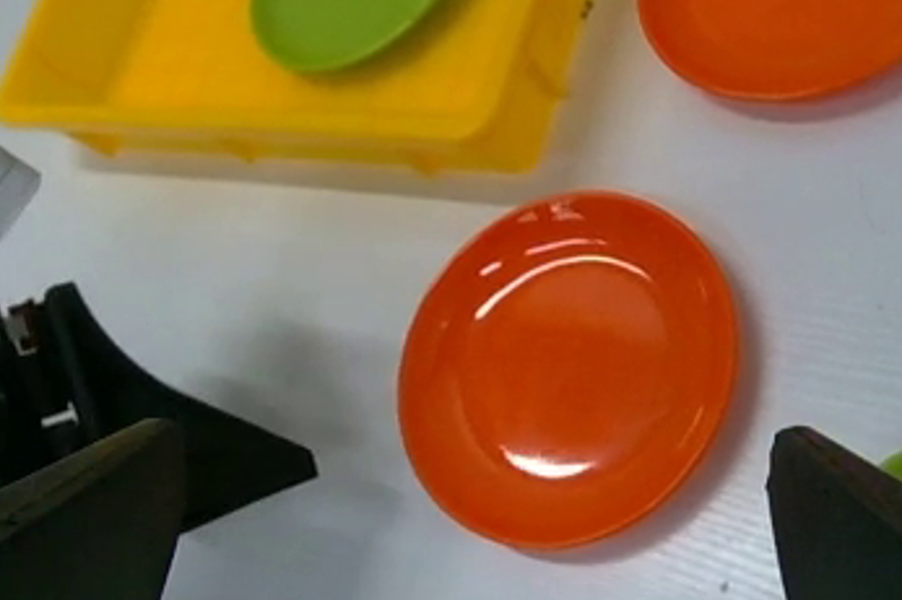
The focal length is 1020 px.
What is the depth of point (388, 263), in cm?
49.4
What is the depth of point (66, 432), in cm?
37.1
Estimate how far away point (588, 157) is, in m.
0.46
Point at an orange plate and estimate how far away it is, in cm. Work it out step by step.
Location: (567, 377)
Edge pixels: (451, 516), (683, 226)
Apparent size = √((683 − 451)² + (516 − 226)²) = 371 px
True size ≈ 15.0 cm
Distance from the camera = focal length × true size ÷ apparent size = 1020 × 15.0 ÷ 371 = 41.2 cm
